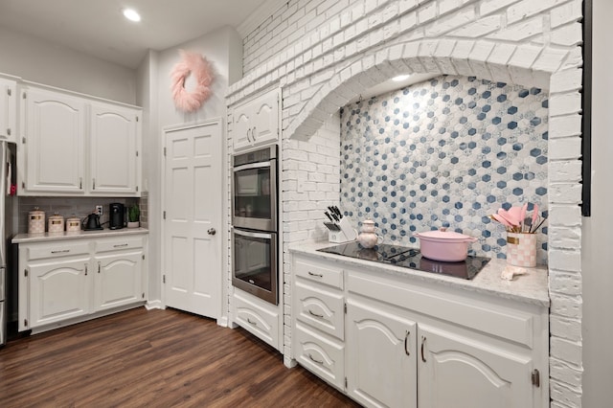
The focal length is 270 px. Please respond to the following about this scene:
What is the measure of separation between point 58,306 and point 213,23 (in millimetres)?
3102

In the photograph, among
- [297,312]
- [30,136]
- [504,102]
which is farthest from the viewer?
[30,136]

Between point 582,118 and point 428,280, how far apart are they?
32.2 inches

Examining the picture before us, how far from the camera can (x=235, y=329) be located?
103 inches

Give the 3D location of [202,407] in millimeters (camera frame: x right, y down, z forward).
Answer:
(-615, 1204, 1624)

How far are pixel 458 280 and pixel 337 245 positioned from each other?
977mm

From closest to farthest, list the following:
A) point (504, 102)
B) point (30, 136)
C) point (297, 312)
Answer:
1. point (504, 102)
2. point (297, 312)
3. point (30, 136)

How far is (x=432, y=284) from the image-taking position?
126 centimetres

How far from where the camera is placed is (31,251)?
8.13 ft

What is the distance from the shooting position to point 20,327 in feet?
7.90

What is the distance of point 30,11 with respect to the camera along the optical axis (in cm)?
258

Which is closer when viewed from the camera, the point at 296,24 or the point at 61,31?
the point at 296,24

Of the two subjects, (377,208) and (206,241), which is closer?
(377,208)

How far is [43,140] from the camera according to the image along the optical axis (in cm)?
267

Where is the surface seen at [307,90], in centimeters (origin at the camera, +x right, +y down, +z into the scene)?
(1, -80, 192)

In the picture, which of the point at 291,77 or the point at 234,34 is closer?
the point at 291,77

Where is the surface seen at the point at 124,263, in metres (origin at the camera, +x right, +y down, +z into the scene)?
(-2.00, 0.66, 3.01)

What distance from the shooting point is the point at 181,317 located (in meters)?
2.90

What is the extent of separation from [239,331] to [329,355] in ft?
3.85

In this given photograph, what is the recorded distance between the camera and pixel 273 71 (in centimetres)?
218

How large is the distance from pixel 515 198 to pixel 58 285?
379cm

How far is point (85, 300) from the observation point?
108 inches

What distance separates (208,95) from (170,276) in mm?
2002
